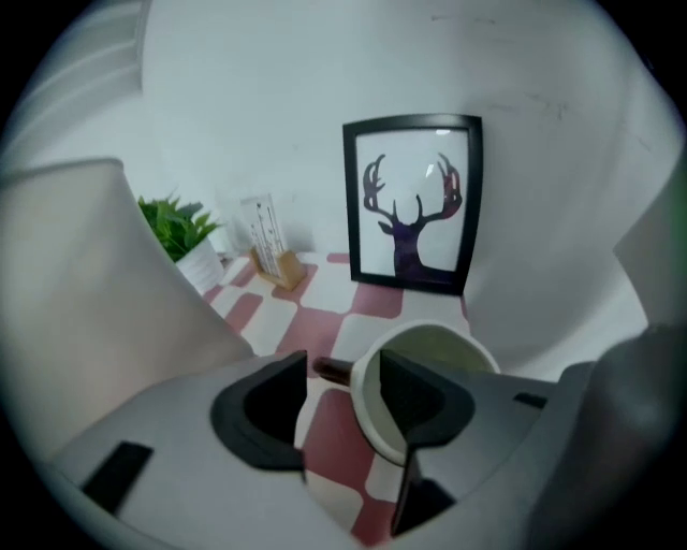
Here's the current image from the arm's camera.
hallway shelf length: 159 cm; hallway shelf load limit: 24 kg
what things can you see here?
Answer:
framed deer picture, potted plant, wooden-based stand, pale round container with a brown handle, checked surface, gripper
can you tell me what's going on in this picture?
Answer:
a gripper is reaching toward a pale round container with a brown handle on a pink-and-white checked surface, with a framed deer silhouette, a small stand and a potted plant behind it.
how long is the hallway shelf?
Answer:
159 cm
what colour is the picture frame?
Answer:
black
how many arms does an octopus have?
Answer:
eight
Distance of the spot at 250,304 from the lens (cm)? Roughly is fine. Spell it out.
Answer:
Twenty-five centimetres.
